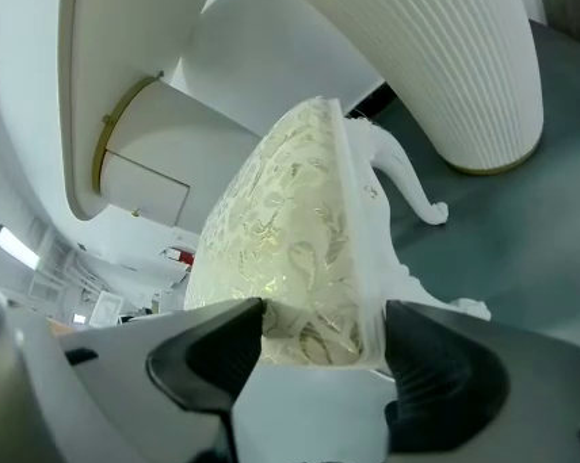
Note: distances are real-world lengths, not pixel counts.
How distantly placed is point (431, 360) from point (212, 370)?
0.078 m

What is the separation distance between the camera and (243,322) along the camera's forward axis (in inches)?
3.43

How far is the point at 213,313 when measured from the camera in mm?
79

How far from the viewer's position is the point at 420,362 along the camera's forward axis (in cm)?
6.4

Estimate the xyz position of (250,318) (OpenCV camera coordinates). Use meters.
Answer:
(-0.019, 0.041, 0.094)

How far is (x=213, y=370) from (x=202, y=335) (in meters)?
0.017

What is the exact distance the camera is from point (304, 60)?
0.507 metres

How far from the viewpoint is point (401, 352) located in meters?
0.076

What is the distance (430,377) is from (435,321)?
0.079ft

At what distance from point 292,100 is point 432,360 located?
0.773m

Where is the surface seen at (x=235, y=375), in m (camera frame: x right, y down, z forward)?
(-0.025, 0.062, 0.080)

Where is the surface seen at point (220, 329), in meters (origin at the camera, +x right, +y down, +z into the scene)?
(-0.025, 0.035, 0.071)

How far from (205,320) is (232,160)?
64.9 cm

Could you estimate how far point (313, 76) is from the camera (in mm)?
554

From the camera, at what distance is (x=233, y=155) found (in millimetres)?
645

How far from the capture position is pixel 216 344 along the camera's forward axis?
6.9 cm

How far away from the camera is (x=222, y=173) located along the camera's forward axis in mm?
634
